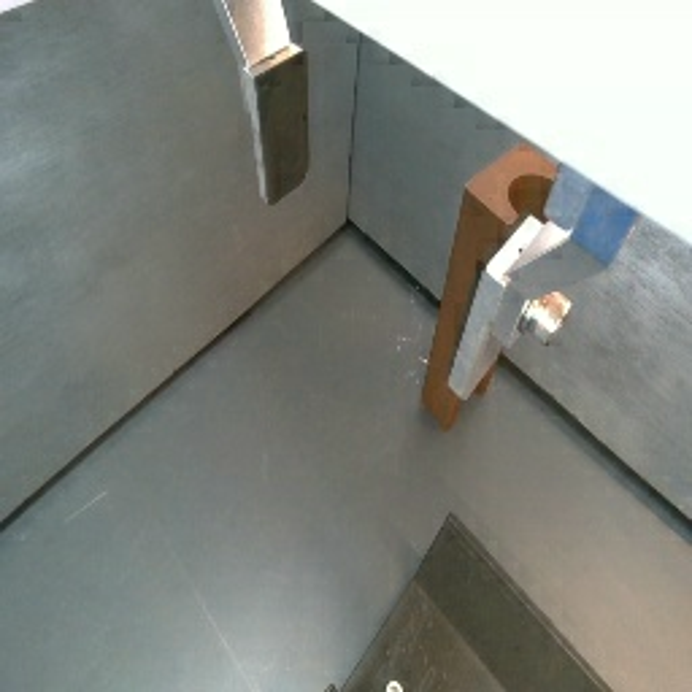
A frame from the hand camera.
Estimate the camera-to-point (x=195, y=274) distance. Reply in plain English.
The depth of point (x=195, y=274) is 0.337 m.

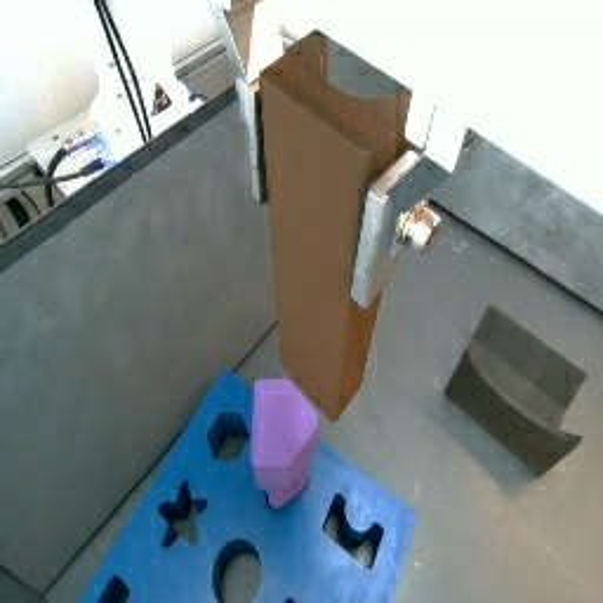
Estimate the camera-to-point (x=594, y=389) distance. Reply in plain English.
The depth of point (x=594, y=389) is 0.457 m.

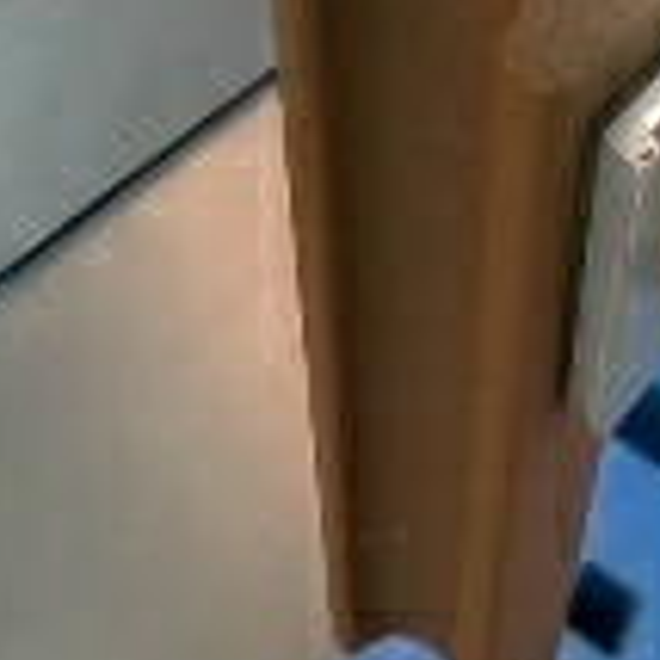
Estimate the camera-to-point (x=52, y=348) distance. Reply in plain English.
The depth of point (x=52, y=348) is 0.457 m.

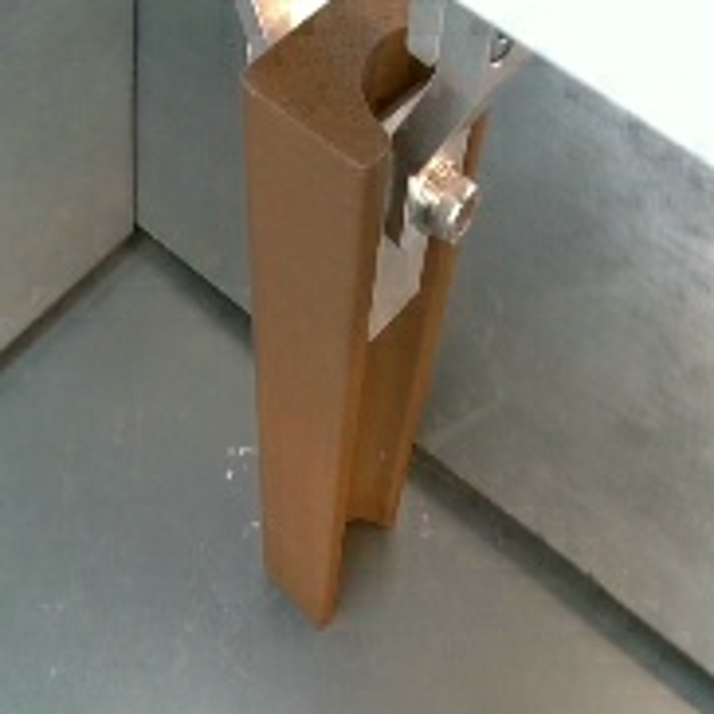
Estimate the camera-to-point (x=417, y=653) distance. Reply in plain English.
The depth of point (x=417, y=653) is 0.212 m.

